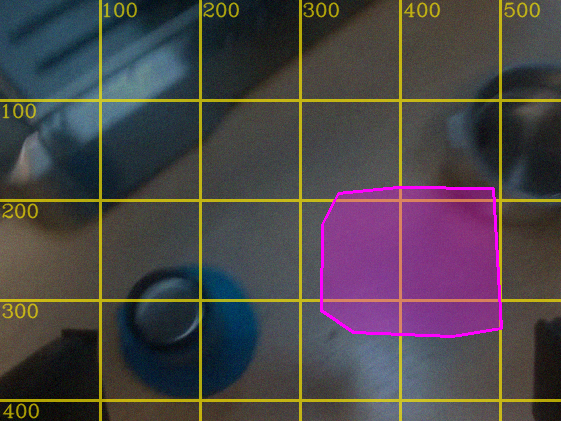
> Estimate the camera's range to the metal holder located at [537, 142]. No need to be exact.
Roughly 257 mm.
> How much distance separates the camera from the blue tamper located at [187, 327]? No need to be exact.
Maybe 172 mm.
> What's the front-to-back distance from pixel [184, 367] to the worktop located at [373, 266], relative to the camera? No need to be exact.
by 37 mm
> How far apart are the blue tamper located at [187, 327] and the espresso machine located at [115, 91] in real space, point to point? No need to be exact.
It's about 86 mm.
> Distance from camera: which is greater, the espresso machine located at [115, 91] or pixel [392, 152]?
Farther: pixel [392, 152]
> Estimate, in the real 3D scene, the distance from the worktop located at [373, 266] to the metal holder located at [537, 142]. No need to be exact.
85 mm or so.
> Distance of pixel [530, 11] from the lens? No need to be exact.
Looks like 295 mm.
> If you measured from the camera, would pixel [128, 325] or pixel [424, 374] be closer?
It's pixel [128, 325].
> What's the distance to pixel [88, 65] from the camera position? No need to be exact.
209 mm or so.
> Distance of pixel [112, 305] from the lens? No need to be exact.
I'd estimate 239 mm.
